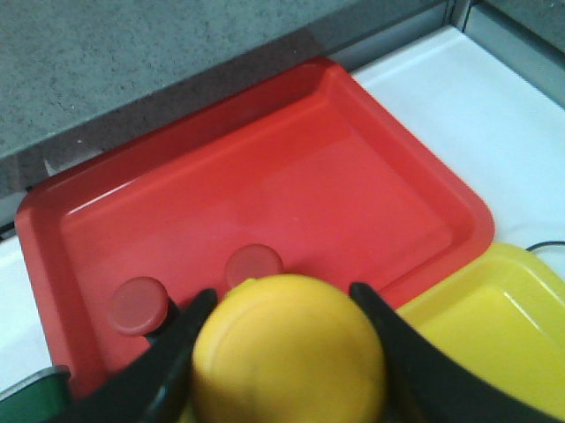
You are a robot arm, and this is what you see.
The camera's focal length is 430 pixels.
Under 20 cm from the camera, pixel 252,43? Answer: No
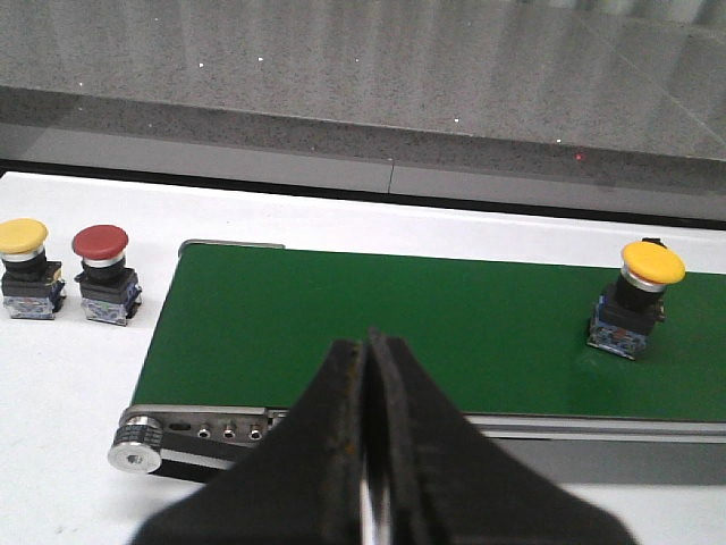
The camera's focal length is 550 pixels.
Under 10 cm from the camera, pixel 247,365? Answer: No
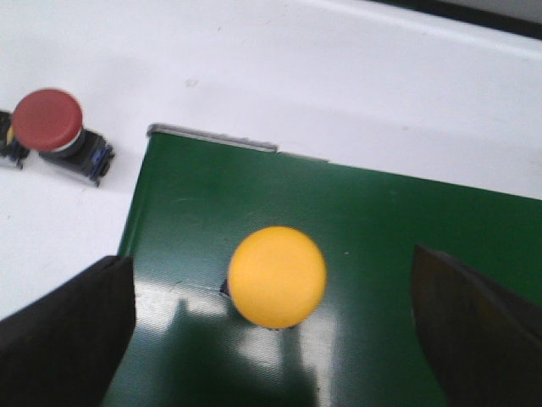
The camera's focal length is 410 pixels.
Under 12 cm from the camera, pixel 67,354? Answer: Yes
